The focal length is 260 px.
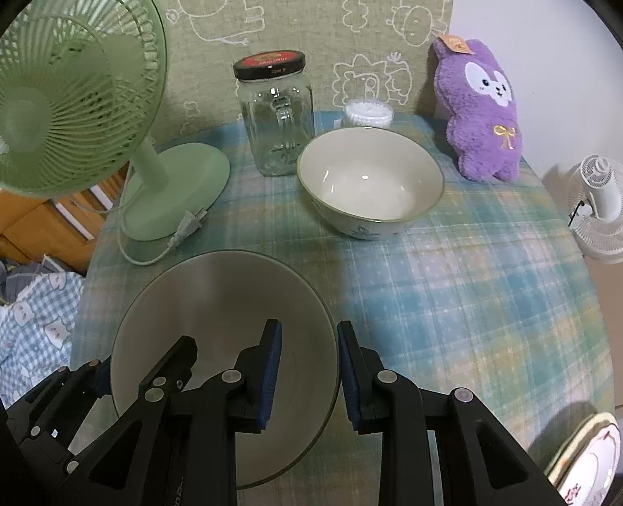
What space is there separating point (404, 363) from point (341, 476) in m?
0.104

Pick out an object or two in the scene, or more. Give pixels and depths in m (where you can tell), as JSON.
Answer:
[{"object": "large cream bowl", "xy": [227, 303], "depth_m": 0.143}, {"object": "white fan", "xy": [603, 200]}, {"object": "cotton swab tub", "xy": [367, 115], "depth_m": 0.241}]

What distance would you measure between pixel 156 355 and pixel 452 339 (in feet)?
0.736

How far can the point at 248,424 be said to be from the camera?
6.1 centimetres

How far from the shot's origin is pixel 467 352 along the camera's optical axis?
0.585 ft

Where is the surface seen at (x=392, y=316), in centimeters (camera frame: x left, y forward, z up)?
(-6.8, 20.2, -5.3)

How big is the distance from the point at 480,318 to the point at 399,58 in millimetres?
357

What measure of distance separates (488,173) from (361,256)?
0.221 metres

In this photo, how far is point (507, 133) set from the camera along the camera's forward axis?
23.2 centimetres

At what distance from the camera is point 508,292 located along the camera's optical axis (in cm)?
20.2

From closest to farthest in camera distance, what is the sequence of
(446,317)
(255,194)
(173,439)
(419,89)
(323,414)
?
1. (173,439)
2. (323,414)
3. (446,317)
4. (255,194)
5. (419,89)

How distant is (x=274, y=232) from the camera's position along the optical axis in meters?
0.254

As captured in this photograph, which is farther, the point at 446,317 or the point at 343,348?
the point at 446,317

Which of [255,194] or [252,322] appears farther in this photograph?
[255,194]

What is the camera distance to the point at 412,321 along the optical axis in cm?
19.8

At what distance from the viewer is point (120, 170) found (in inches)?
13.62

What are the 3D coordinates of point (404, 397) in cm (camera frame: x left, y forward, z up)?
(-2.8, 6.4, -4.3)

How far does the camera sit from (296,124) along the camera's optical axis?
9.05 inches
